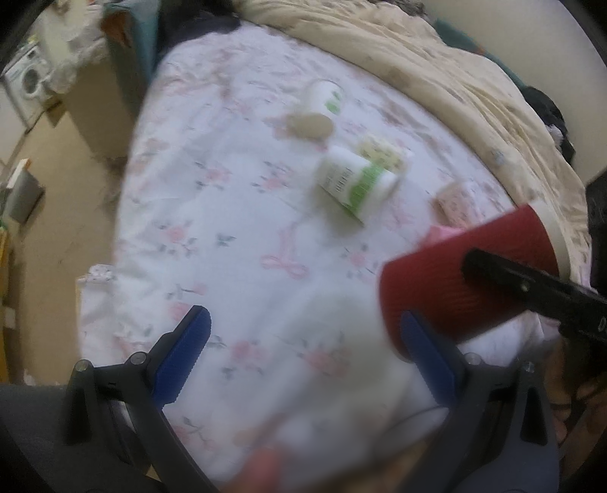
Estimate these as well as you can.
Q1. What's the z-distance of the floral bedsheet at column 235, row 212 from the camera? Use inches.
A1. About 9.5 inches.

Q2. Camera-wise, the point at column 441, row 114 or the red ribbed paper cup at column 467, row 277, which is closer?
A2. The red ribbed paper cup at column 467, row 277.

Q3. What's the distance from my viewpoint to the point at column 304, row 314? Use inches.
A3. About 8.4 inches.

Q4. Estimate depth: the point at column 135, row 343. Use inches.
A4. About 5.8 inches.

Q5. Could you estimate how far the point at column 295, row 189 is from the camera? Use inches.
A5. About 10.7 inches.

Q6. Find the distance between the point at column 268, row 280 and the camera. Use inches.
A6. About 8.6 inches.

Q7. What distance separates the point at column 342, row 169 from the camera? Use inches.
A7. About 9.3 inches.

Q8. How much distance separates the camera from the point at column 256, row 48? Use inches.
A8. About 15.8 inches.

